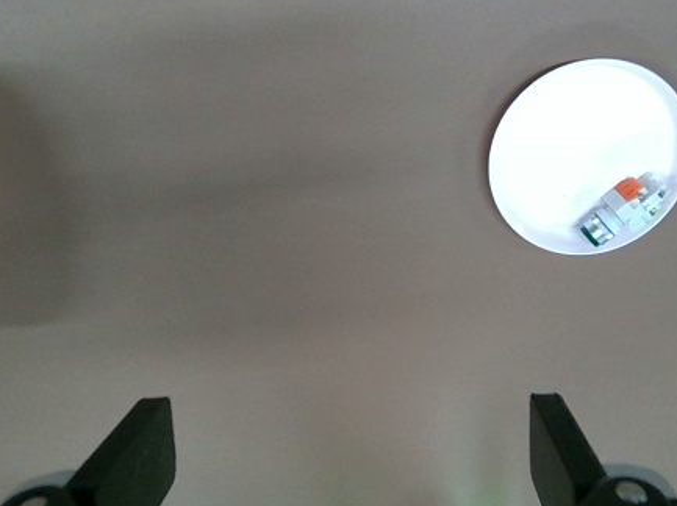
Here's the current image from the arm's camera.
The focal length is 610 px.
[INFO] claw alignment to the white plate at (598, 122) (cm; positive means right and up): [20.2, 7.3]
[INFO] approach-axis distance from fingertips to the white plate at (598, 122) (cm): 39.2
